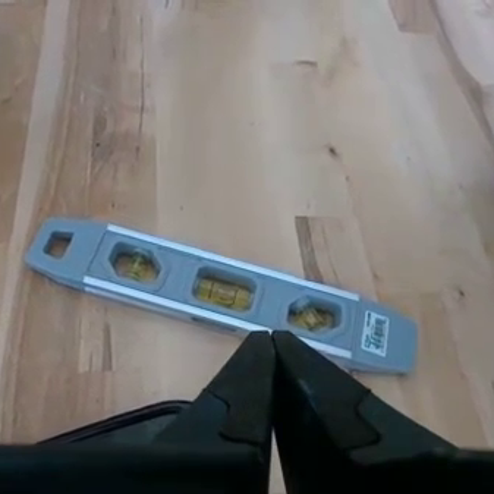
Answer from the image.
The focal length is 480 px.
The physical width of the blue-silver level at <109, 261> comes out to 0.04 m.
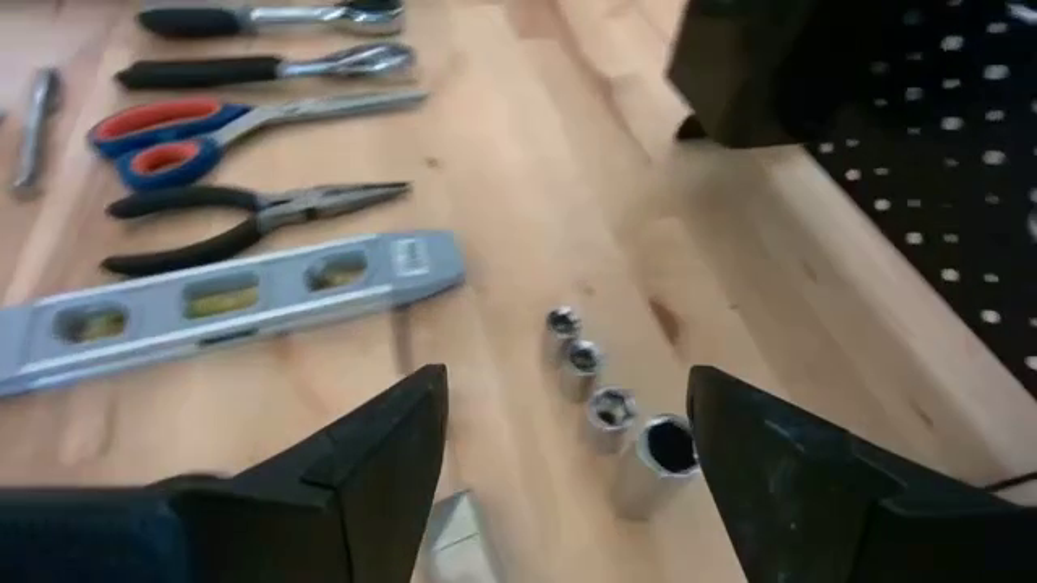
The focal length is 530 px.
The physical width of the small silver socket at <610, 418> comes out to 0.02 m.
